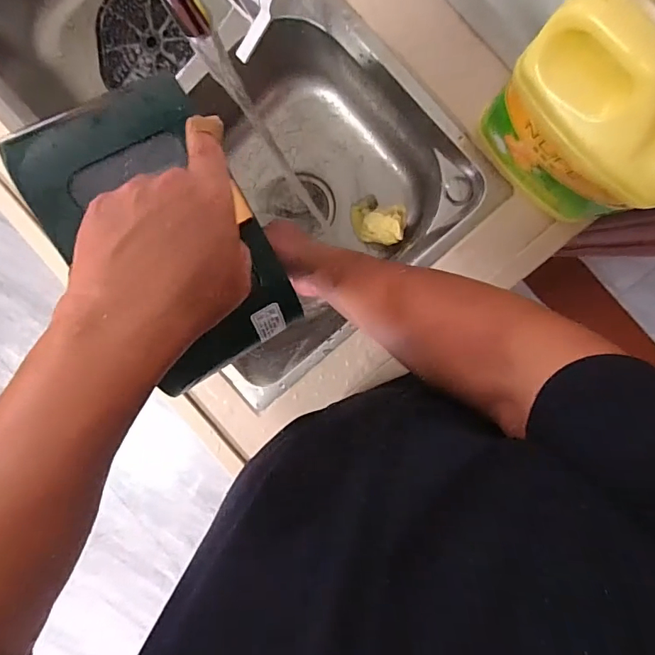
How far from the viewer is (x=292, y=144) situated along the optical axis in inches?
28.19

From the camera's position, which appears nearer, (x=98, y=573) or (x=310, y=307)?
(x=310, y=307)

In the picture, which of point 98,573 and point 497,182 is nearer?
point 497,182

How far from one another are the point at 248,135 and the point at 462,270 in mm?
409

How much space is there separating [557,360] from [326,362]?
0.316 m

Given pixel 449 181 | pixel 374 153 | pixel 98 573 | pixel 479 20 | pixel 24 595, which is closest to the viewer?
pixel 24 595

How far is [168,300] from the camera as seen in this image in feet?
0.767

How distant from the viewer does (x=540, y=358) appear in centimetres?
28.2

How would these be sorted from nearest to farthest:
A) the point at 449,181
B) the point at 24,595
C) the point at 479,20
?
the point at 24,595
the point at 479,20
the point at 449,181

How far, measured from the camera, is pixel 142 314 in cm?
22.6

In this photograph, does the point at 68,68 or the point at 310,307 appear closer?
the point at 310,307

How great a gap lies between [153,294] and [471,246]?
387mm

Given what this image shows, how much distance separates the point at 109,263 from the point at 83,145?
14.4cm

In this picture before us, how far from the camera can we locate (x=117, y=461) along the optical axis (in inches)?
64.90

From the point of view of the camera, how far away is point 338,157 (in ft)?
2.342

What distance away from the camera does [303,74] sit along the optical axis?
670mm

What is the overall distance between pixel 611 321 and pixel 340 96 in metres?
1.012

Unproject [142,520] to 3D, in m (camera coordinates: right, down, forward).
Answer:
(-0.663, 0.685, 1.650)

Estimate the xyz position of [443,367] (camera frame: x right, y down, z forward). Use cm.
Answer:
(8.6, 2.9, 34.2)

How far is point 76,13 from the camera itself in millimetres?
716

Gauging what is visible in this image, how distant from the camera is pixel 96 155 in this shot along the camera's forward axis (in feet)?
1.026

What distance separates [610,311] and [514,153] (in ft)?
3.461

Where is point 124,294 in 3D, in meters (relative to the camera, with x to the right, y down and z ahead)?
(-0.101, -0.017, 0.224)
